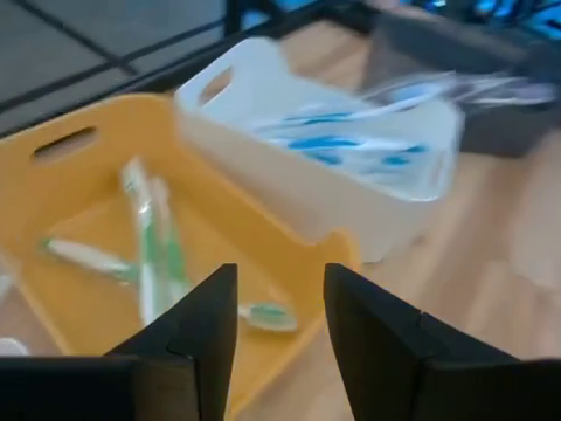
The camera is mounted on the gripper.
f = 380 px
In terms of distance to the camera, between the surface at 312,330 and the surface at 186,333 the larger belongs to the surface at 312,330.
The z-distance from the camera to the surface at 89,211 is 0.276 metres.
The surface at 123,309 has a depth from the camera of 0.233 metres.
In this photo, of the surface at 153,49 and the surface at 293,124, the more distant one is the surface at 153,49.
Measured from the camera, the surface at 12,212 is 0.237 metres away.
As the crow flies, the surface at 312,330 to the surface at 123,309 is 0.131 metres.
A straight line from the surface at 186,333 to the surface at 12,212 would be 0.239 metres long.
